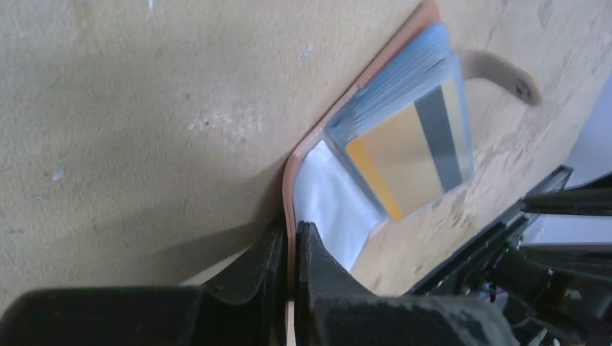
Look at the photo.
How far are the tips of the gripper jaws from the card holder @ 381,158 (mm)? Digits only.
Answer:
56
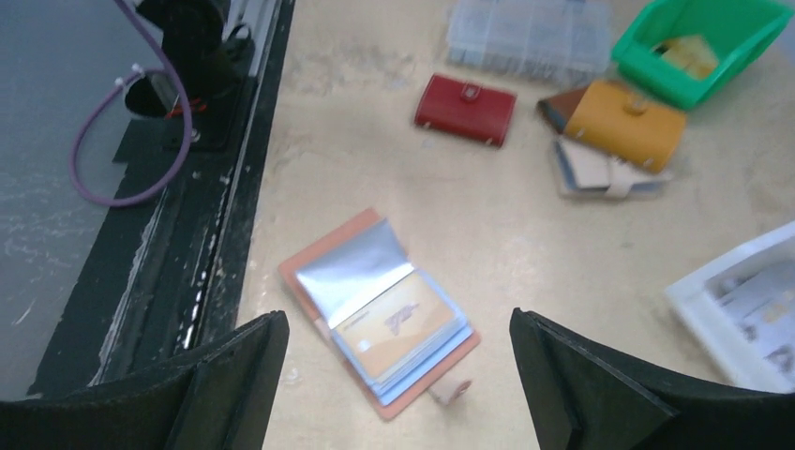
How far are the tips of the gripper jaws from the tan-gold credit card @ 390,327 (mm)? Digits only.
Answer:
193
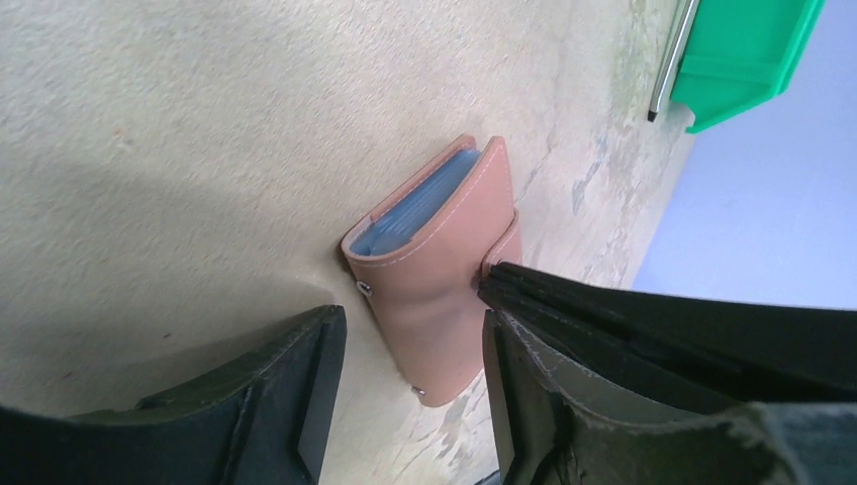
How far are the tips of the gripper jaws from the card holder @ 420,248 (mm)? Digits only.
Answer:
25
